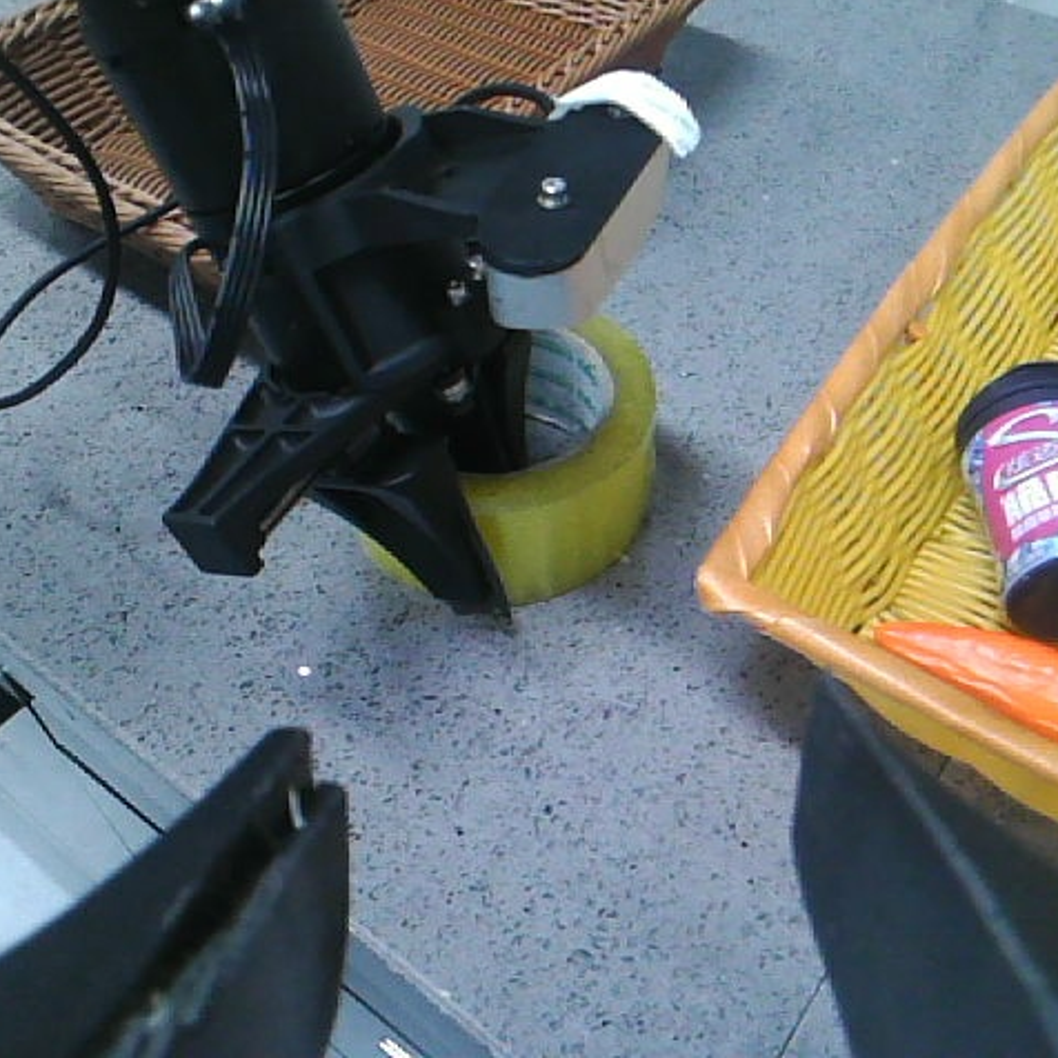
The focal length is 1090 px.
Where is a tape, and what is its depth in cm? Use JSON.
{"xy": [561, 518], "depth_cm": 34.2}
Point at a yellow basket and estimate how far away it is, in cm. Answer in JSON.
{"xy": [856, 534], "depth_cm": 33.9}
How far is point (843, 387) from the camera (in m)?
0.341
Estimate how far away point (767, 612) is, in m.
0.279
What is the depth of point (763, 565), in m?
0.300
